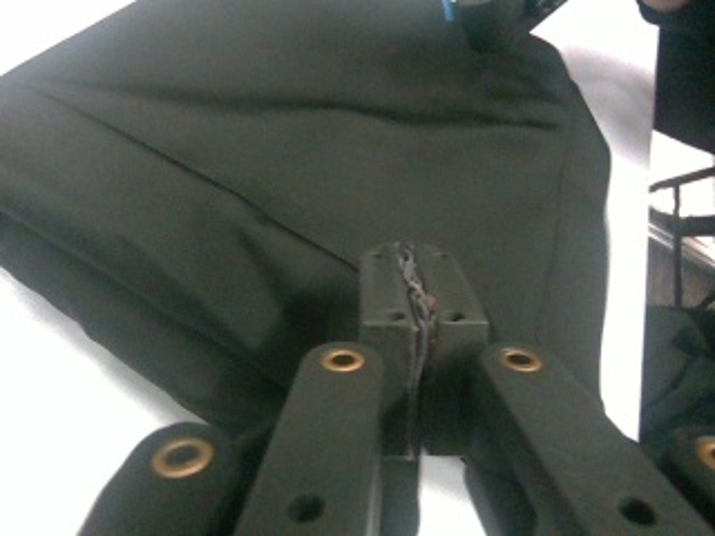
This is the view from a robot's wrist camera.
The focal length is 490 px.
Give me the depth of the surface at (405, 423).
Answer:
Roughly 0.082 m from the viewpoint.
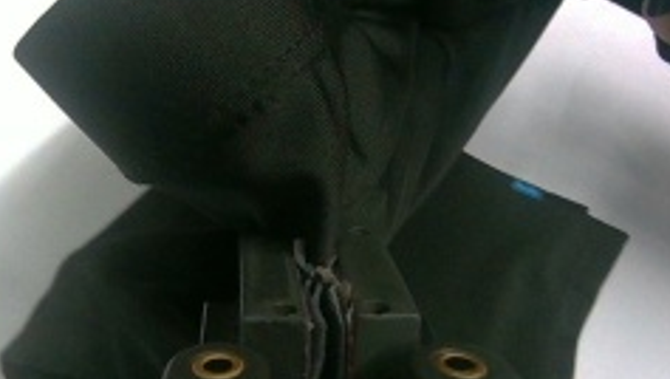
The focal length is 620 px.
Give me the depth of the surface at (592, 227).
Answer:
Roughly 0.273 m from the viewpoint.
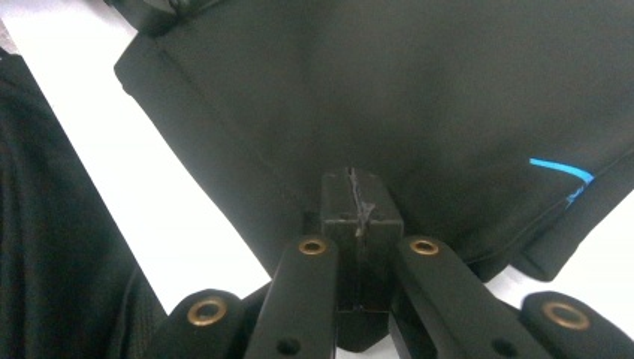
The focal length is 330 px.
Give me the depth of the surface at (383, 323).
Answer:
Roughly 0.085 m from the viewpoint.
